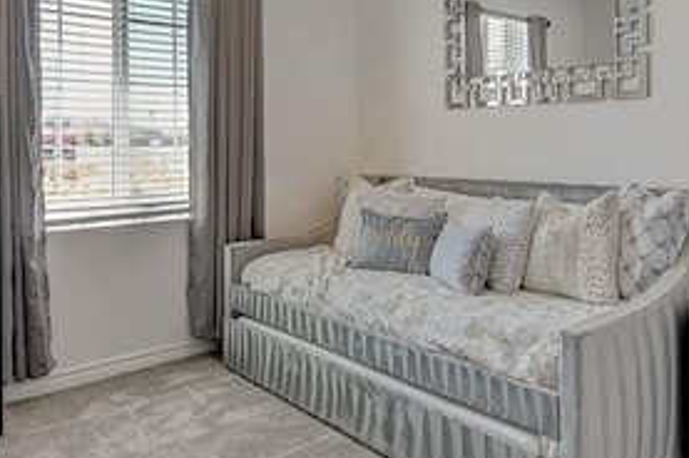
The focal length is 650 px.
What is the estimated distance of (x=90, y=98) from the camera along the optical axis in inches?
130

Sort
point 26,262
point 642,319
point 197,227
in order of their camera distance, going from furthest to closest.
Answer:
1. point 197,227
2. point 26,262
3. point 642,319

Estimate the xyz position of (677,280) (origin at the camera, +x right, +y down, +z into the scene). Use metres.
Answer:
(1.18, 0.17, 2.25)

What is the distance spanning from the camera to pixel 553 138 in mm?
3108

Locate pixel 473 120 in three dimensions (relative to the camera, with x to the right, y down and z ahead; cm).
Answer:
(72, -61, 351)

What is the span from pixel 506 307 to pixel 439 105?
5.29 feet

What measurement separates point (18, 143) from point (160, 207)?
82 centimetres

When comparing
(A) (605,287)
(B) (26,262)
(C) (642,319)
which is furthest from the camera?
(B) (26,262)

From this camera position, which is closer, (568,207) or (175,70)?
(568,207)

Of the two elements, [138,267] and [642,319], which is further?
[138,267]

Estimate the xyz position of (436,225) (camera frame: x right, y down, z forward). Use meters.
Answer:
(0.44, -0.03, 3.06)

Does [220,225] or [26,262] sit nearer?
[26,262]

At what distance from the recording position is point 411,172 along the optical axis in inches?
156

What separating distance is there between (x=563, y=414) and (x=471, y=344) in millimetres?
413

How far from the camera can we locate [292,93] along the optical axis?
396cm

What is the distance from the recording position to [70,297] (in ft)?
11.0

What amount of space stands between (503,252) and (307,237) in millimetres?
1377

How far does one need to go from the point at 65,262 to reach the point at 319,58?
6.16 feet

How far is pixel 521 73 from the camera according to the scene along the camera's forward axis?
10.5ft

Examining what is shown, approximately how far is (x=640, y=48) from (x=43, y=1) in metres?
2.79

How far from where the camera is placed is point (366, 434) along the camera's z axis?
2672 mm

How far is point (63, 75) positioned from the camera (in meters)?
3.20

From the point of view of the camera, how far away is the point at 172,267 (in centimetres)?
366
